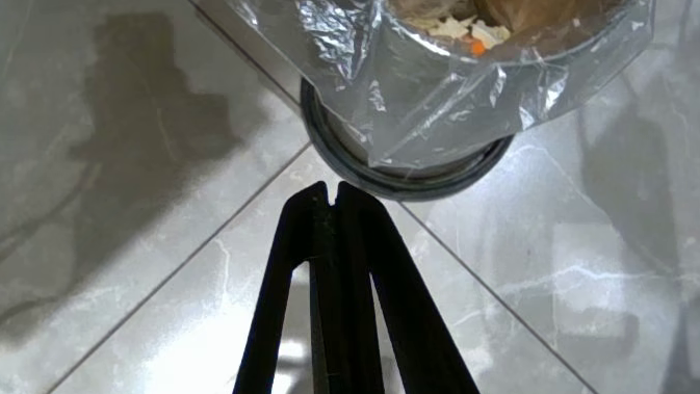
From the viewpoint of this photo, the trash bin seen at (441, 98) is 41.7 cm away.
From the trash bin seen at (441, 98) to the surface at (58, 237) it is 44.2 cm.
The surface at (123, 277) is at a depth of 66.5 cm.
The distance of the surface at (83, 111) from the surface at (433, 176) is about 37.0 cm.
